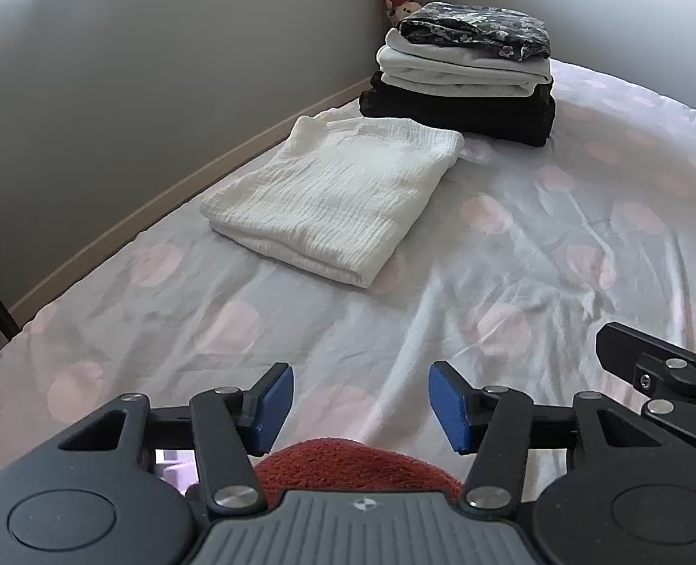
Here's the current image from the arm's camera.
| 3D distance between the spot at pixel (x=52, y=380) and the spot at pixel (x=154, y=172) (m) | 1.106 |
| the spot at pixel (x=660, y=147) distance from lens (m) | 0.689 |
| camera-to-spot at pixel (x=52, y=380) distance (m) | 0.356 |
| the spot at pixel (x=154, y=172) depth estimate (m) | 1.298 |
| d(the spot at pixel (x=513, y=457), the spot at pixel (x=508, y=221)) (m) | 0.491 |
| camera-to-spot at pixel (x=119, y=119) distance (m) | 1.100 |
